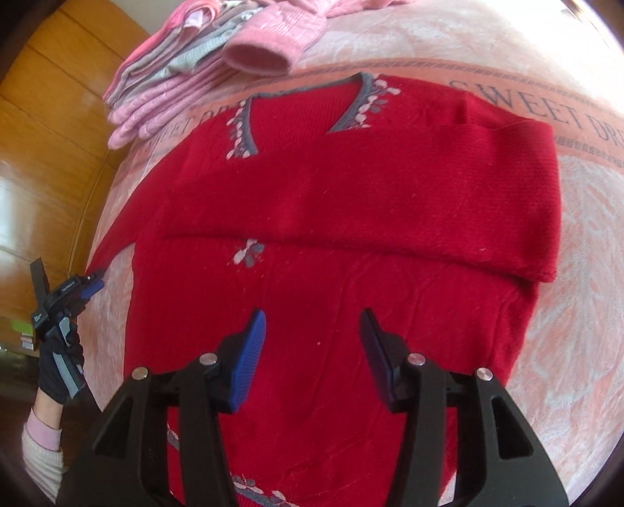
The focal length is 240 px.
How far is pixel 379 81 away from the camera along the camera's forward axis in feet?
0.641

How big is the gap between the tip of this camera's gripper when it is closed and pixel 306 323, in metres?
0.034

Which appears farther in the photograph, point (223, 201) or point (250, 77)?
point (250, 77)

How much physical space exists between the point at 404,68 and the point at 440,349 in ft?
0.957

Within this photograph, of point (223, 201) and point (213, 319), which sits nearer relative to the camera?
point (213, 319)

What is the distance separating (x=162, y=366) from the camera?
8.12 inches

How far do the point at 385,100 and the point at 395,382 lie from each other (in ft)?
0.751

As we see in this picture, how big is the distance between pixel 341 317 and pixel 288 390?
0.067 meters

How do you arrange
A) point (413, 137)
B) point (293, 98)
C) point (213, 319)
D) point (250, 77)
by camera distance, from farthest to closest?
point (250, 77)
point (293, 98)
point (213, 319)
point (413, 137)

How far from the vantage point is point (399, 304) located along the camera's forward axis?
14.2 cm

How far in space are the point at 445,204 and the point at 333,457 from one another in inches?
7.64

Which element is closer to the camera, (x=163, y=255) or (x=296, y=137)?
(x=296, y=137)

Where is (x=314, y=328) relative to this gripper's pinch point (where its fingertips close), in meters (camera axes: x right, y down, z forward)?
(0.000, 0.013, 0.029)

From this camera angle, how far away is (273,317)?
17.2 centimetres

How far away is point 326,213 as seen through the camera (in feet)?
0.571

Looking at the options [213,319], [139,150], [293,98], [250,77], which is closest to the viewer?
[213,319]

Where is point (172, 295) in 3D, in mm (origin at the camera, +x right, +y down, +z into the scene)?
(-151, 43, 223)

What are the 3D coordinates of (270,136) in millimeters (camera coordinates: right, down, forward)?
(-47, -131, 238)

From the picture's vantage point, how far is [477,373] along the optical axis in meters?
0.062

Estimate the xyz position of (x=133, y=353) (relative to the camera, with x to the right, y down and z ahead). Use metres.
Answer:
(-0.242, 0.132, 0.234)

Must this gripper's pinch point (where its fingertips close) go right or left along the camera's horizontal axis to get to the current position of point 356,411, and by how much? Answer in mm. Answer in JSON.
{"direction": "right", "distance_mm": 27}

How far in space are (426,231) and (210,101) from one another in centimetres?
41.8

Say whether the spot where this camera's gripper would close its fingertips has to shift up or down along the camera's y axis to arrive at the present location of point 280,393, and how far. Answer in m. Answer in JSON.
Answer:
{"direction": "down", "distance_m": 0.065}

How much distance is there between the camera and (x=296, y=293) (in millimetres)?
170

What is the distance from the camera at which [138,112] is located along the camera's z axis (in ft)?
1.117

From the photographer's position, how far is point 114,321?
27.7 centimetres

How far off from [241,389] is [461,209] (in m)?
0.160
